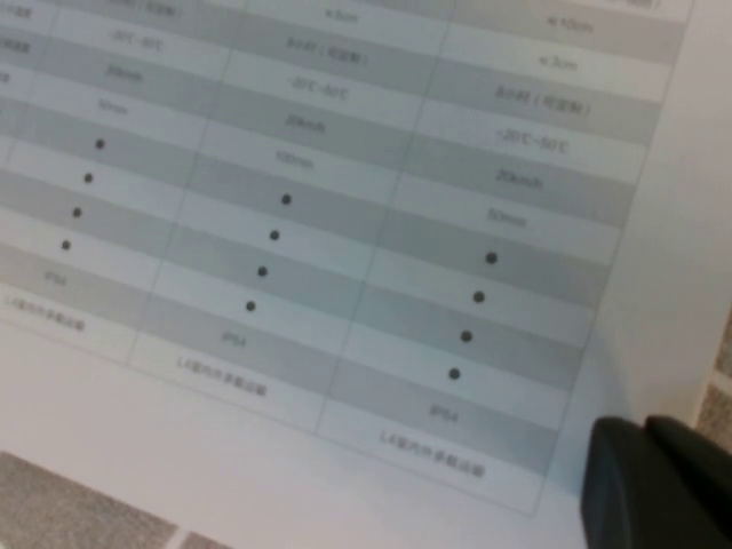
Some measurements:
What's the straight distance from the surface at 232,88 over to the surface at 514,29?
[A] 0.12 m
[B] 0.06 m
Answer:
[B]
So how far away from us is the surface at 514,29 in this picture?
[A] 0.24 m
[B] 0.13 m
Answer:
[B]
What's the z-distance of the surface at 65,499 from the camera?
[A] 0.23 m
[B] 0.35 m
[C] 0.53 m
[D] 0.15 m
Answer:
[D]
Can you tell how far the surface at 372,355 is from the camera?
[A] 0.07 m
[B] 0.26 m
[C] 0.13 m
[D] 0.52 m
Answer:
[C]
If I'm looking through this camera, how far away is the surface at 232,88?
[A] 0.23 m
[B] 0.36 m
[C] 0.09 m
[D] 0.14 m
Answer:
[D]
